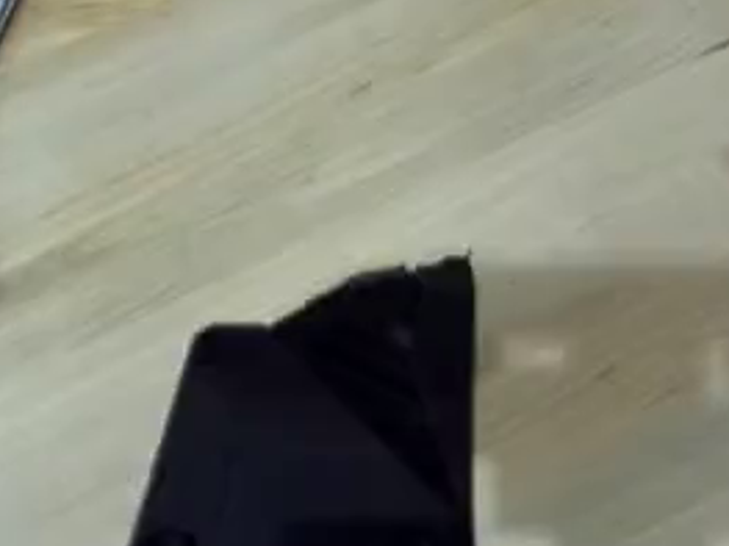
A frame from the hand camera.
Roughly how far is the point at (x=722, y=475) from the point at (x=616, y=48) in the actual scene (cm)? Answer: 20.2cm
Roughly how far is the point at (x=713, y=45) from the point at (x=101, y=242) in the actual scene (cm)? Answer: 30.4cm
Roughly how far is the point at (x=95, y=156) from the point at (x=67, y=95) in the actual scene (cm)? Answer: 3.4cm
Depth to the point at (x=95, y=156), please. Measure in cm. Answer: 49.4cm
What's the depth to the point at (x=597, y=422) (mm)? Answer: 449mm
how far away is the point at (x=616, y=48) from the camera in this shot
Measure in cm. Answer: 46.6cm
